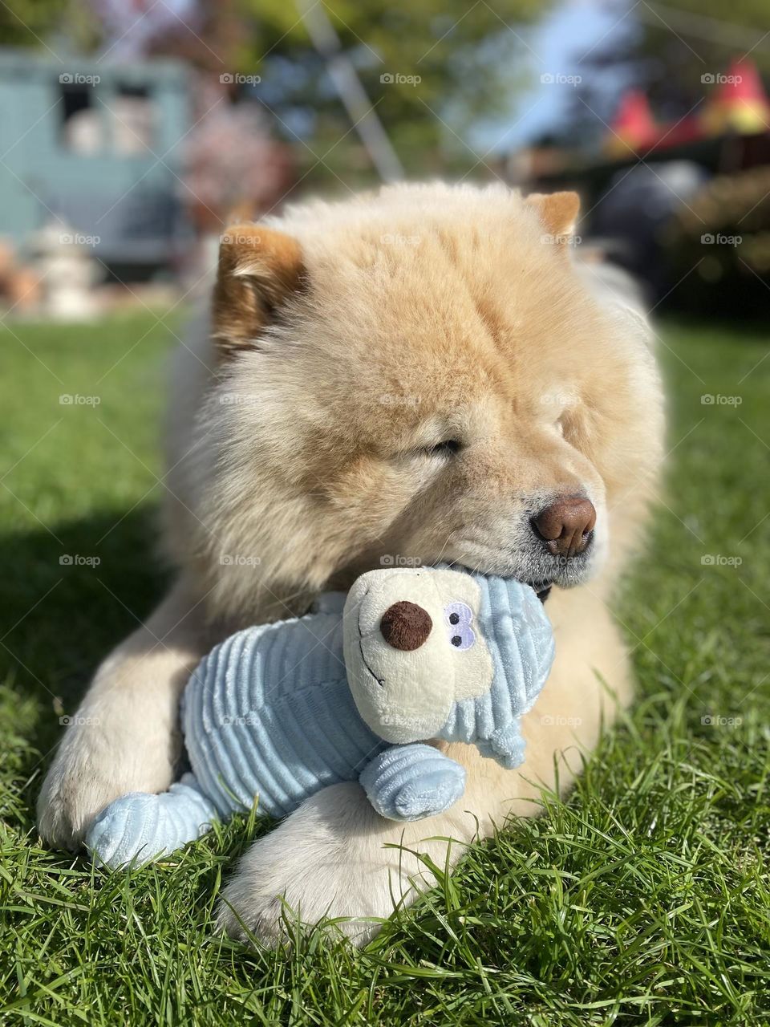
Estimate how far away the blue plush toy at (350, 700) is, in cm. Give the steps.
Opposite edges: (88, 828), (523, 758)
True span ≈ 25.3 cm
Span in the image = √((523 - 88)² + (828 - 758)²) = 441 px
Focal length ≈ 830 px
Distance from the camera = focal length · true span / span in the image = 830 · 25.3 / 441 = 47.6 cm
